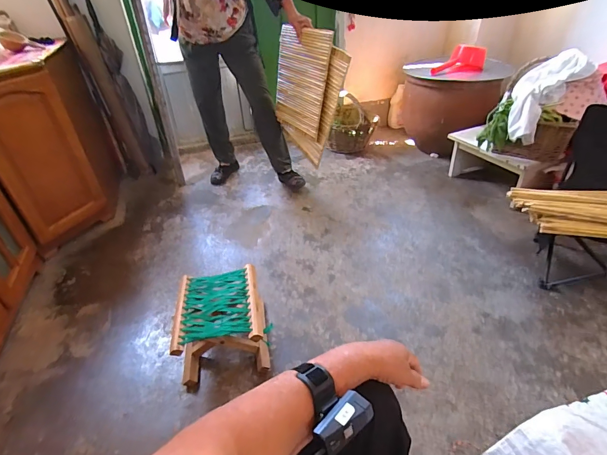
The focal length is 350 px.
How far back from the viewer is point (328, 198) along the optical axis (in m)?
1.717

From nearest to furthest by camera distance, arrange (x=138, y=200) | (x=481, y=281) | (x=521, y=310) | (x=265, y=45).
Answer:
1. (x=521, y=310)
2. (x=481, y=281)
3. (x=265, y=45)
4. (x=138, y=200)

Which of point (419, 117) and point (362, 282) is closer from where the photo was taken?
point (362, 282)

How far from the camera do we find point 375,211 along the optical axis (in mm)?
1611

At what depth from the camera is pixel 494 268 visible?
1.292m

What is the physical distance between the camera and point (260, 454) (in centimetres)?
34.2

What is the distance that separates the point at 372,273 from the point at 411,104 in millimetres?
1107

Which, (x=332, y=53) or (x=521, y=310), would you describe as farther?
(x=332, y=53)

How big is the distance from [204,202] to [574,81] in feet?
5.377

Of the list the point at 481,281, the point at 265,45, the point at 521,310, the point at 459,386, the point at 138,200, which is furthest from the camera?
the point at 138,200

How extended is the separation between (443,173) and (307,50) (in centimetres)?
96.8

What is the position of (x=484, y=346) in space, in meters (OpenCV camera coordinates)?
(0.536, 0.352, 1.046)

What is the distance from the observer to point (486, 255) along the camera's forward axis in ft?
4.419

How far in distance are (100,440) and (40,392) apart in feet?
0.936

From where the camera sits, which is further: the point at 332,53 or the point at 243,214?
the point at 243,214

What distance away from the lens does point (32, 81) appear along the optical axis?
127.1 cm

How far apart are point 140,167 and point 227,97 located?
0.651 meters

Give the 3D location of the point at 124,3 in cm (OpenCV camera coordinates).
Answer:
(-85.0, -106.3, 167.8)

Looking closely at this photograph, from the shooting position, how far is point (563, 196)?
1.169 meters

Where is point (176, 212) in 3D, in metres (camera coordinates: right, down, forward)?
(-0.622, -0.074, 1.730)

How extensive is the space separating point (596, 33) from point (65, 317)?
2525 millimetres

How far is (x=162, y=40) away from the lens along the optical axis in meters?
1.937

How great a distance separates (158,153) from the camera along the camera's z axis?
206.2 cm
